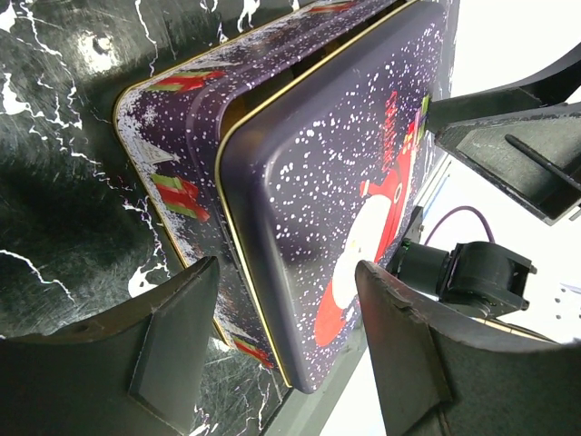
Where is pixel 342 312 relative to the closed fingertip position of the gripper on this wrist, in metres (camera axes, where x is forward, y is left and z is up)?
(0.045, -0.030, -0.031)

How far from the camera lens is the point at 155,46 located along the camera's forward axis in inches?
5.53

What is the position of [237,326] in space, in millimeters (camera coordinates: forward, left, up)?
(179, 28, -53)

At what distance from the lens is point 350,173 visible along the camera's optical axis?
0.150 m

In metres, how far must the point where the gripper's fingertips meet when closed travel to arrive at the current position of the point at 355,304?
0.080

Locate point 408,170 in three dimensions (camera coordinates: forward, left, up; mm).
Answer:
(228, -76, 33)

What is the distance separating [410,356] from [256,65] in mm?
105

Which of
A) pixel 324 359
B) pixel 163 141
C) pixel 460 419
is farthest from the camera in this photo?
pixel 324 359

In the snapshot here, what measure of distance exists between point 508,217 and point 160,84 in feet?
2.471

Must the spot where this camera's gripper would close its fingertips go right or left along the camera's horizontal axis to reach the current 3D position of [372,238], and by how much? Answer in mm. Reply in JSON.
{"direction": "right", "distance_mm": 48}

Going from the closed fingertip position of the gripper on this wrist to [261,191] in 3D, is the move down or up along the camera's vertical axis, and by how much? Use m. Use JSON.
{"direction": "up", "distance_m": 0.028}

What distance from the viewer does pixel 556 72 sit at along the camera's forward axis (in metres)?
0.222

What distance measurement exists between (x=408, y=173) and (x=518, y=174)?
0.062 meters

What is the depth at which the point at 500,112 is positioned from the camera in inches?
9.21

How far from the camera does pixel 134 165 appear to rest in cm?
14.0

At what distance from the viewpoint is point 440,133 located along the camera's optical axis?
19.4 cm

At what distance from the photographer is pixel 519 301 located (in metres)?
0.383

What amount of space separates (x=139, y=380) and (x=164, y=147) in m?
0.074

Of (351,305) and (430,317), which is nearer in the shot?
(430,317)

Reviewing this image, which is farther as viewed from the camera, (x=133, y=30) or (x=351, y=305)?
(x=351, y=305)

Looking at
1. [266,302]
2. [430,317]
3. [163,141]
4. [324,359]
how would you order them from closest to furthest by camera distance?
1. [430,317]
2. [163,141]
3. [266,302]
4. [324,359]

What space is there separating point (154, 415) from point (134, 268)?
8.6cm

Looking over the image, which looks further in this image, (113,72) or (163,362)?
(113,72)

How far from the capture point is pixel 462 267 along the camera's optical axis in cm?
41.4

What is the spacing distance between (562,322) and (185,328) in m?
0.441

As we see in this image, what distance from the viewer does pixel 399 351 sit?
0.305ft

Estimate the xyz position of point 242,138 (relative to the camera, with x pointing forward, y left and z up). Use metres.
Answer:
(0.102, 0.014, 0.024)
